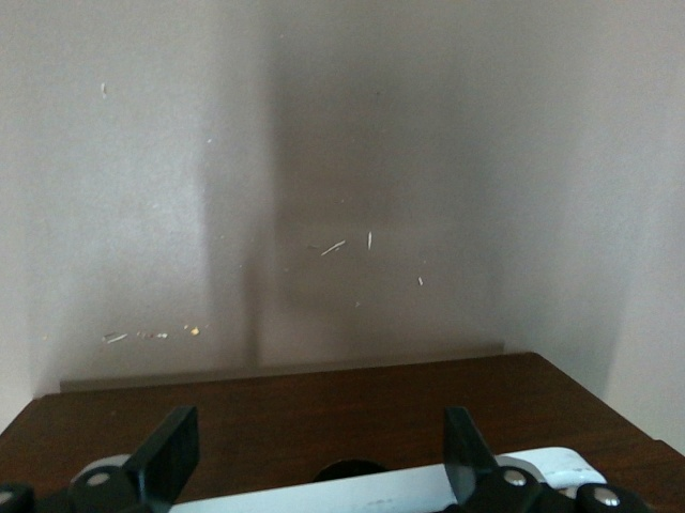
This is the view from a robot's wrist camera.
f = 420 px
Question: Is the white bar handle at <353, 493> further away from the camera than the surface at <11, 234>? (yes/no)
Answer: No.

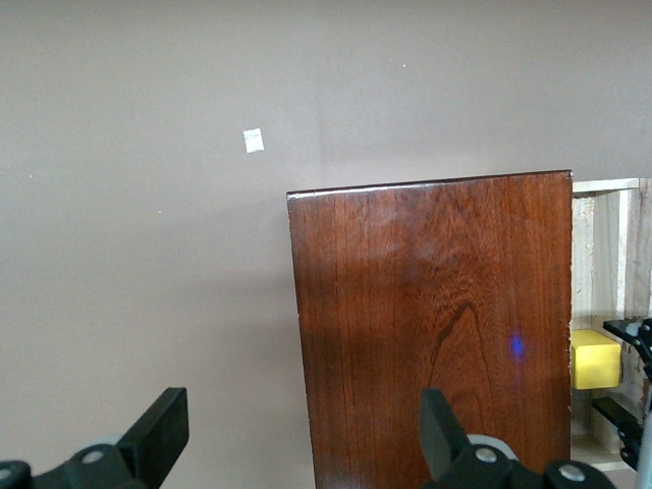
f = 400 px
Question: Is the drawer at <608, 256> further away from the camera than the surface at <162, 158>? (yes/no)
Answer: No.

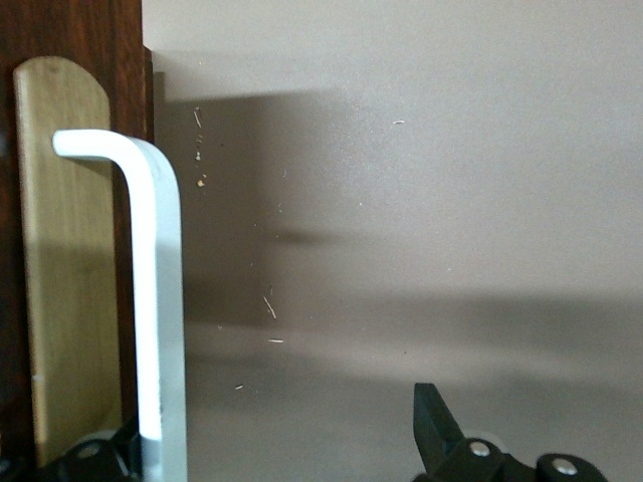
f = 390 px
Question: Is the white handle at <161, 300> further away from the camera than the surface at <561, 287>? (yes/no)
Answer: No.

